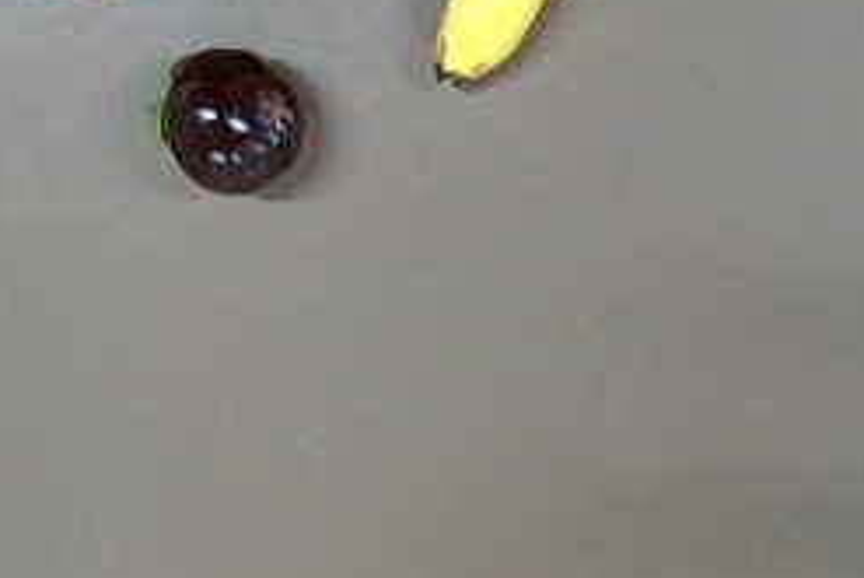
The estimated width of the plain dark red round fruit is 59 millimetres.
